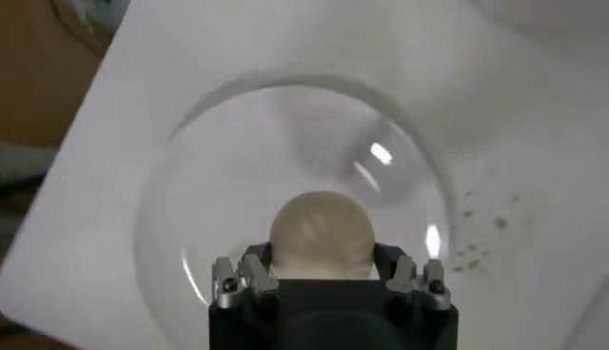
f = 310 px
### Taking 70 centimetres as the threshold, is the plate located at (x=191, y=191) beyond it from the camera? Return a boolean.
false

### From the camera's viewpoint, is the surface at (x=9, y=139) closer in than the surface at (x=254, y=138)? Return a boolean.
false

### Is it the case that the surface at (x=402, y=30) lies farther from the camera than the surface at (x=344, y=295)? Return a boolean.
true

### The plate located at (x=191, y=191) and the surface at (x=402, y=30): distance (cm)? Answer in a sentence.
It's about 27.0 centimetres.

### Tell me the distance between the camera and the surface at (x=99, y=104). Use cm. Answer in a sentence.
I'd say 31.0 centimetres.

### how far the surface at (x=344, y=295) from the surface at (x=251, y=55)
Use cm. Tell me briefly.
Best guess: 26.0 centimetres.

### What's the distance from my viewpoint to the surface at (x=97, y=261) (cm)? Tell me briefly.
About 33.1 centimetres.

